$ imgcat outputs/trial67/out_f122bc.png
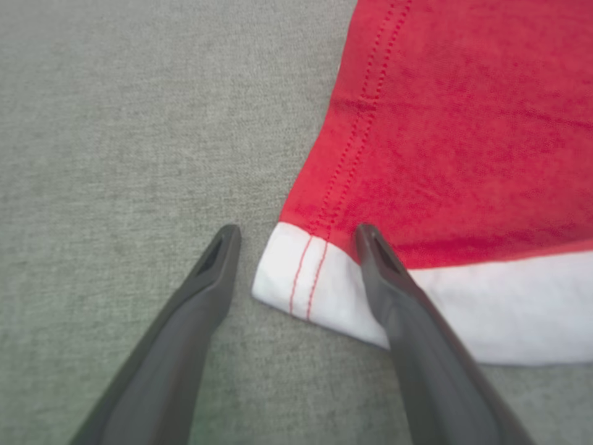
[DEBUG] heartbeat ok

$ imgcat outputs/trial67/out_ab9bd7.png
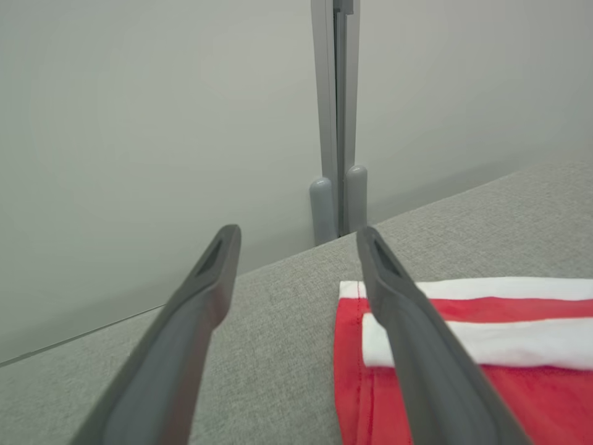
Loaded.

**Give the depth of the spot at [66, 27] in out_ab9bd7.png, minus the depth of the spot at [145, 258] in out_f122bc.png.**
0.185 metres

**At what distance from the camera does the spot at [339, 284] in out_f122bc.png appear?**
0.090 metres

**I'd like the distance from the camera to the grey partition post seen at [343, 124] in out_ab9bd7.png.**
0.444 metres

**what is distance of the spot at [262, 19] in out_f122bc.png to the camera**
0.160 metres

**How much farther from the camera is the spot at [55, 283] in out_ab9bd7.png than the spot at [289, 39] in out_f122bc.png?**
0.305 metres

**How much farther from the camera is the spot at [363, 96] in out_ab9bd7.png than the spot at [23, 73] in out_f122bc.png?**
0.277 metres

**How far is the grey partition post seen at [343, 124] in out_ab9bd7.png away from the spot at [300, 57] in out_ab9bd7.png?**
0.117 metres

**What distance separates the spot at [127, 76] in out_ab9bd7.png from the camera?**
0.322 metres

